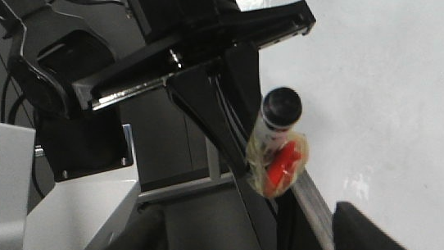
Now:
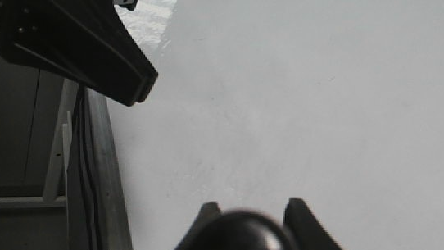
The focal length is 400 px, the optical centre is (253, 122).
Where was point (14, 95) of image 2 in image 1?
[165, 96]
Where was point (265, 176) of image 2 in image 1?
[391, 55]
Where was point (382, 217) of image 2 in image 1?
out of view
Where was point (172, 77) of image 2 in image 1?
hidden
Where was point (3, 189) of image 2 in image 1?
[179, 177]
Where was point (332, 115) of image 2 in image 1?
out of view
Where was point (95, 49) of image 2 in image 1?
moved
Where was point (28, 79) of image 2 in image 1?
hidden
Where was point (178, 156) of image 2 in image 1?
[309, 70]
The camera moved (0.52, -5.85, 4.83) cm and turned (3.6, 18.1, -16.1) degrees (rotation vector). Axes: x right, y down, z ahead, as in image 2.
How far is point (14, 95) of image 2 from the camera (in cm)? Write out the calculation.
In image 1: (165, 96)
Lens distortion: small
Corrected for the turn = (165, 96) rotated by (-3.6, -18.1, 16.1) degrees = (29, 74)
Disparity in y = 74 - 95 = -21 px
Pixels from centre = 74 - 122 = -48 px
Depth = (focal length × move down - pixels from centre × move ahead) / disparity = (400 × (-5.85) - (-48) × 4.83) / (-21) = (-2340 - (-231.84)) / (-21) = -2108.16 / (-21) = 100.4 cm
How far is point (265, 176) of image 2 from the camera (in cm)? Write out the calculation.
In image 1: (391, 55)
Lens distortion: small
Corrected for the turn = (391, 55) rotated by (-3.6, -18.1, 16.1) degrees = (269, 105)
Disparity in y = 105 - 176 = -71 px
Pixels from centre = 105 - 122 = -17 px
Depth = (focal length × move down - pixels from centre × move ahead) / disparity = (400 × (-5.85) - (-17) × 4.83) / (-71) = (-2340 - (-82.11)) / (-71) = -2257.89 / (-71) = 31.8 cm
